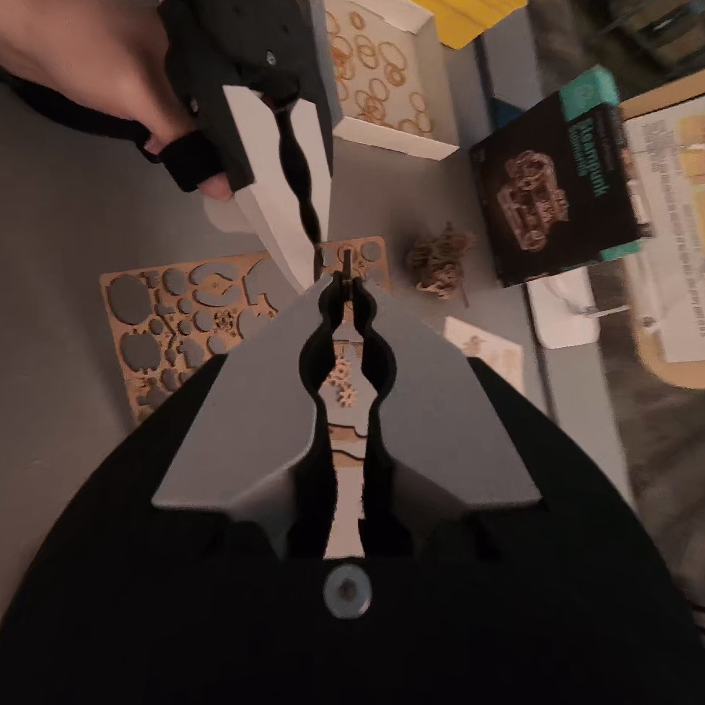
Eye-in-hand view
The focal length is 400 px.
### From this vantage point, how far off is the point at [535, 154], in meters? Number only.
0.452

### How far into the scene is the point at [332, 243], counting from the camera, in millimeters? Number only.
196

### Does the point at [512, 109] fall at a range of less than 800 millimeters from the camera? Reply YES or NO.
YES

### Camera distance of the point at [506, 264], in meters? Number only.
0.518

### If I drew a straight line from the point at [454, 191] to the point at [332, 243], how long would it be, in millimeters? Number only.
372

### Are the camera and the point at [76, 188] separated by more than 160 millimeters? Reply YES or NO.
YES

